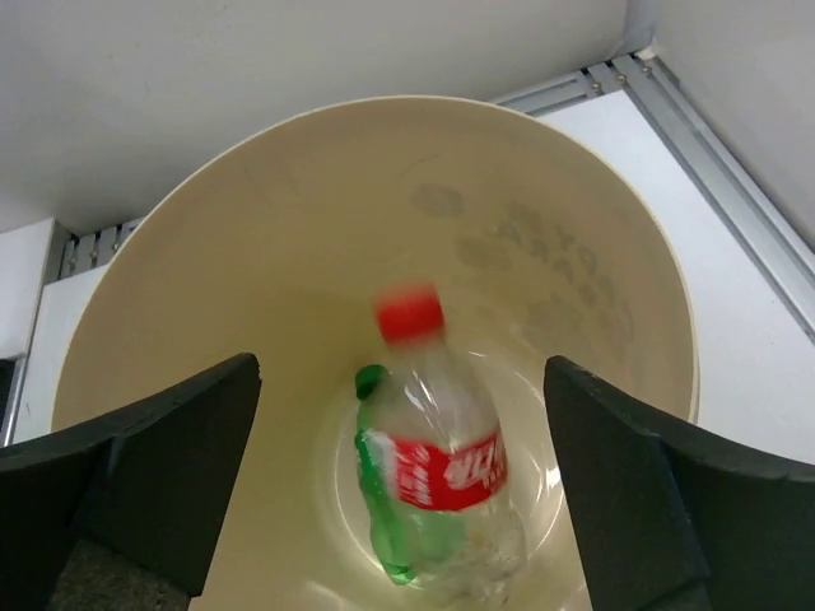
Q1. In which direction and by how much should the end effector translate sideways to align with the bottle at (448, 537), in millimeters?
A1. 20 to the right

Q2. Determine the left-right offset of the bin at (358, 197) from the fingertips. Use millimeters.
A2. 29 to the left

Q3. What is the projected distance from the fingertips to the bin at (358, 197) along the approach direction, in millimeters?
A3. 143

